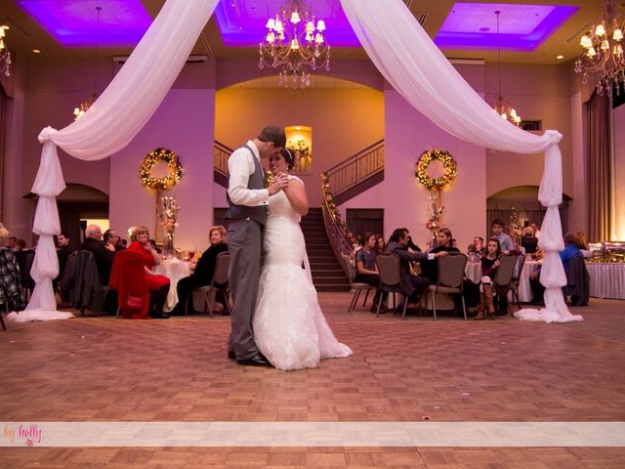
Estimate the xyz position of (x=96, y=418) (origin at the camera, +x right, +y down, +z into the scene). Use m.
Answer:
(-1.01, 0.86, 2.61)

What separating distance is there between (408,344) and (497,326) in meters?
1.85

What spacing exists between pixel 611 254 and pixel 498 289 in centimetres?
500

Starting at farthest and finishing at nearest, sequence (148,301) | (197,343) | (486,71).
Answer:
(486,71)
(148,301)
(197,343)

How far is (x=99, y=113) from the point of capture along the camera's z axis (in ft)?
18.3

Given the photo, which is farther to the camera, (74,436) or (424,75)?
(424,75)

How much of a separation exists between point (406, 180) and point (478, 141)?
8.22 m

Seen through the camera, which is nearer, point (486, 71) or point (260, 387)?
point (260, 387)

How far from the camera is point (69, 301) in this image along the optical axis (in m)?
7.38

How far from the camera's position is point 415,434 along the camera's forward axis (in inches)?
96.3

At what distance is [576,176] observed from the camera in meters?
14.8

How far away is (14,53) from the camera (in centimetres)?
1361

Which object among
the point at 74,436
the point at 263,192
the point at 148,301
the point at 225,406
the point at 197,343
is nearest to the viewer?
the point at 74,436

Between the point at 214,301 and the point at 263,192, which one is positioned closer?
the point at 263,192

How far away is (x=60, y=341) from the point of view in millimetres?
4958

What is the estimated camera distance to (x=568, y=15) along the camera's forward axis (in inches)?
475

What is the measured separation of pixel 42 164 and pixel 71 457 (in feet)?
16.6

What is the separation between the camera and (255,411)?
109 inches

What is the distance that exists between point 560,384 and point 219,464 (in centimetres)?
229

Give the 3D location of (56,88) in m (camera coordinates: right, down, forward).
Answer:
(-6.54, -3.72, 14.28)

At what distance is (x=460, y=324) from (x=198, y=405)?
445cm

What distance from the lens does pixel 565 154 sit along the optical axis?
15.0m

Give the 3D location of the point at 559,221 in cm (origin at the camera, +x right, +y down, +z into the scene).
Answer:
(285, -15, 662)
